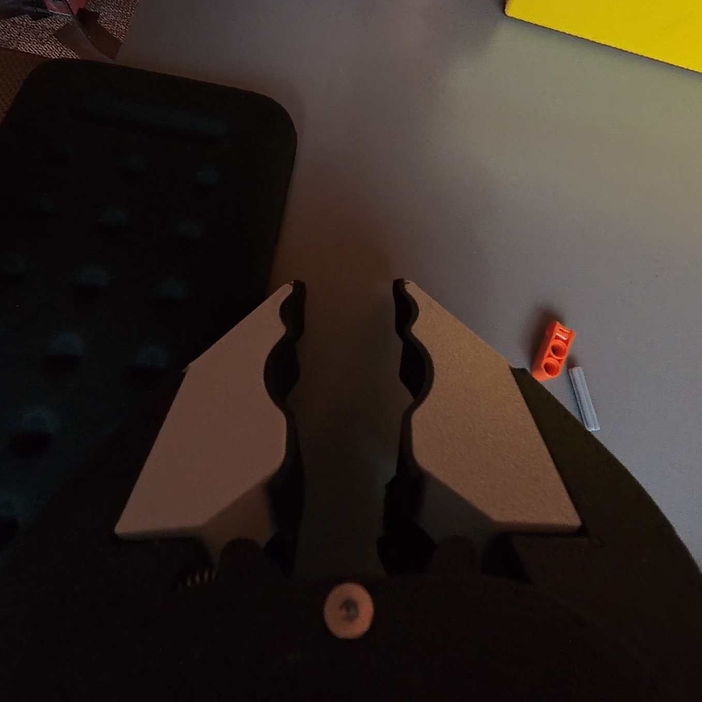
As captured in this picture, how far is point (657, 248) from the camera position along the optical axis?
0.587 ft

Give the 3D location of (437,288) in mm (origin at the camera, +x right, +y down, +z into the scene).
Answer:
(35, -26, 162)

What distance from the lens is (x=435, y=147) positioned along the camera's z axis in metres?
0.178

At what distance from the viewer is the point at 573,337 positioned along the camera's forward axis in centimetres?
15.7

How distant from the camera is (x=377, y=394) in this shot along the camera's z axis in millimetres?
150

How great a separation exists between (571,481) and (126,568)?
0.228ft

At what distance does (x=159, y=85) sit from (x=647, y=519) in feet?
0.621

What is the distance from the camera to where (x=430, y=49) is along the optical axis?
0.191 metres

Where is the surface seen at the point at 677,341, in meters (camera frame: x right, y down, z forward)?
(0.135, -0.005, 0.169)

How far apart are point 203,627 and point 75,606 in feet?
0.064

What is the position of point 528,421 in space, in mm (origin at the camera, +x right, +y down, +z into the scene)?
(35, 13, 82)

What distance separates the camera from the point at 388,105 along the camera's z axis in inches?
7.10

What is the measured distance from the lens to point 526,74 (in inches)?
7.66

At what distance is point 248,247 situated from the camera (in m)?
0.140

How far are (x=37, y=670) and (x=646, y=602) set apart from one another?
7.5cm

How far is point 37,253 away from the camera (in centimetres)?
12.7

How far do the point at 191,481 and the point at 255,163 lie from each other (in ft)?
0.384

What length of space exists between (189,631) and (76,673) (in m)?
0.012
